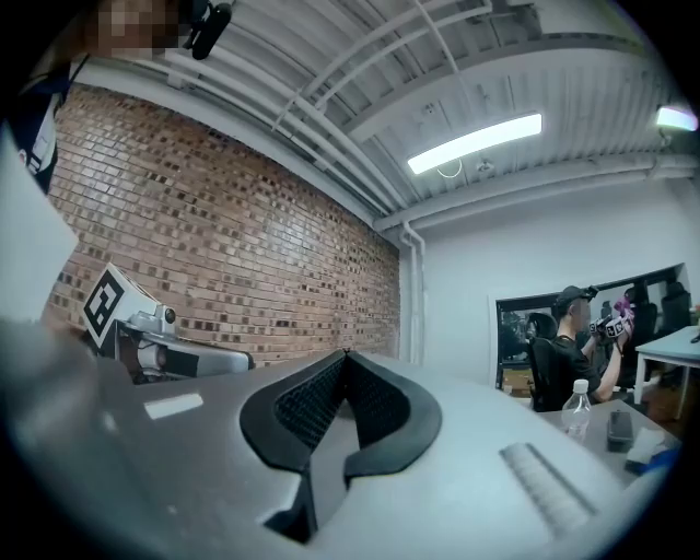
Input: What's the depth of pixel (x=369, y=288) in this frame?
Output: 6.6 feet
Input: Pixel (x=456, y=284) is how far from the camera?
Output: 6.6 feet
Input: I'm wondering how far pixel (x=335, y=152) is from pixel (x=345, y=128).
Output: 1.2 feet
Input: What's the depth of pixel (x=298, y=307) in this frame?
Output: 4.1 feet
Input: camera to pixel (x=335, y=152) distance pls
Output: 4.3 feet
